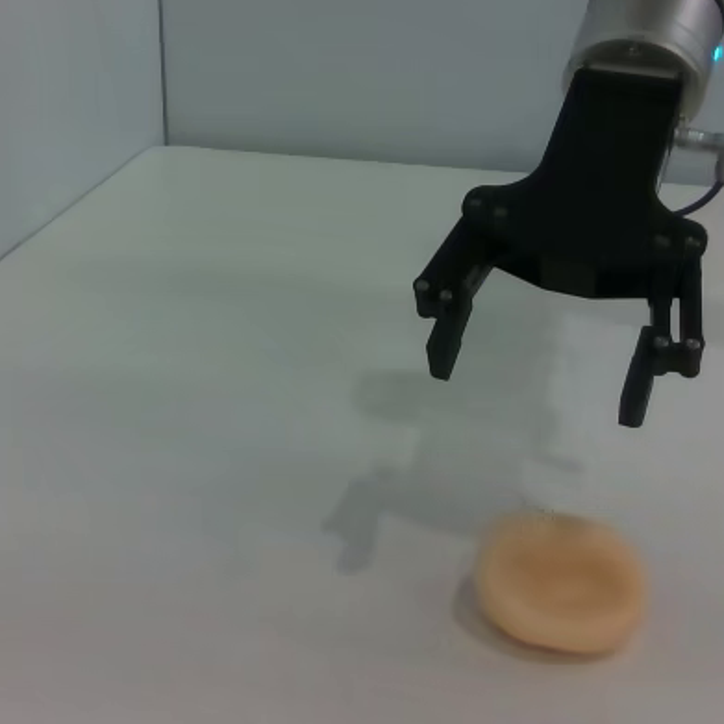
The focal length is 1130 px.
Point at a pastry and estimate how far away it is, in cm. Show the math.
Pixel: (561, 580)
Opposite edges: (543, 651), (577, 514)
Apparent size = √((577 - 543)² + (651 - 514)²) = 141 px
Real size ≈ 5.5 cm
Depth = focal length · real size / apparent size = 1130 · 5.5 / 141 = 44.1 cm
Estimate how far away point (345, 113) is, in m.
0.933
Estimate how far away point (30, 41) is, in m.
0.745
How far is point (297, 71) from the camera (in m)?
0.928
